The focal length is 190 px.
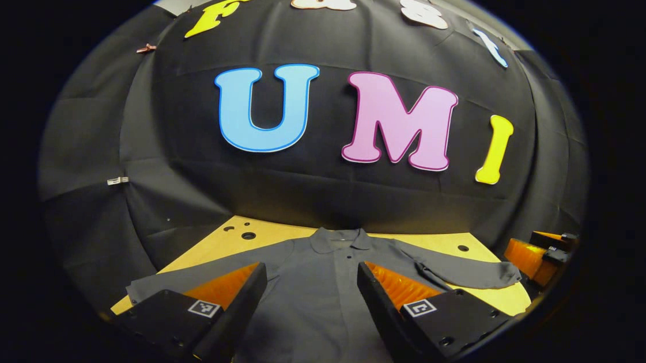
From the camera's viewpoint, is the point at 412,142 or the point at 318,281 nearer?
the point at 318,281

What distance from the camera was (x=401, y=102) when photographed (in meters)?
0.459

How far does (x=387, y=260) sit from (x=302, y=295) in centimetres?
29.3

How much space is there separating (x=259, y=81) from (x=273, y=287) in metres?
0.662

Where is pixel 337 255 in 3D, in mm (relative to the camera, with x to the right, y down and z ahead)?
(47, 255, 522)

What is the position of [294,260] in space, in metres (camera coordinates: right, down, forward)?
(-0.081, 0.260, 0.486)

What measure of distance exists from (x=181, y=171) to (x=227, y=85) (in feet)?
1.435

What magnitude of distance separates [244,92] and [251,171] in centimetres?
30.5

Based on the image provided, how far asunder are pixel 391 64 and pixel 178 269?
923mm

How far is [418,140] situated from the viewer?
0.496m

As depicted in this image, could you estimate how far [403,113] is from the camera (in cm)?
47.0

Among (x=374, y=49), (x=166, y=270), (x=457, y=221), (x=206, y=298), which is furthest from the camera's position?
(x=457, y=221)

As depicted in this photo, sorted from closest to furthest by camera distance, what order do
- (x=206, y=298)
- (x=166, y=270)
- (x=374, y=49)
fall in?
(x=206, y=298)
(x=166, y=270)
(x=374, y=49)

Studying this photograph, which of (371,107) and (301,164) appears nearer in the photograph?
(371,107)

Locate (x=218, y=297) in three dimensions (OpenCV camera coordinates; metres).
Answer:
(-0.067, 0.086, 0.082)

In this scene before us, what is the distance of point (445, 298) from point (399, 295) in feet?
0.109

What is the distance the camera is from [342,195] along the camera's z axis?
60.8 centimetres

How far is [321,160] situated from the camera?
0.560 m

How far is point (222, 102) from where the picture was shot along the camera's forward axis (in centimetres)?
49.6

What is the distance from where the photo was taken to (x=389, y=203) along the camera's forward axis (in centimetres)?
60.4

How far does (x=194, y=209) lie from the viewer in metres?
0.647

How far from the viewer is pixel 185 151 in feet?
1.872

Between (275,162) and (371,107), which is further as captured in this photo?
(275,162)
